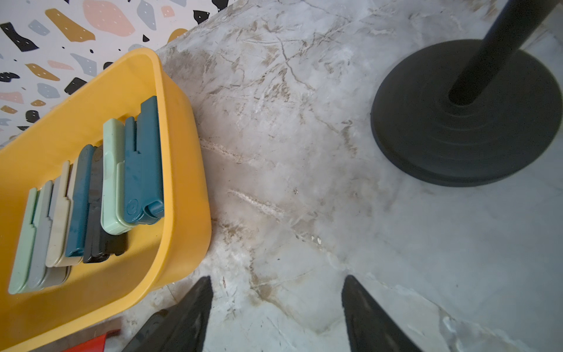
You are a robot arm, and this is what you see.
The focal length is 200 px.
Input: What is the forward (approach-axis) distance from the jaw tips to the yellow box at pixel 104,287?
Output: 8.9 centimeters
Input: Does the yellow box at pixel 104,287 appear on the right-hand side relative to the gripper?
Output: no
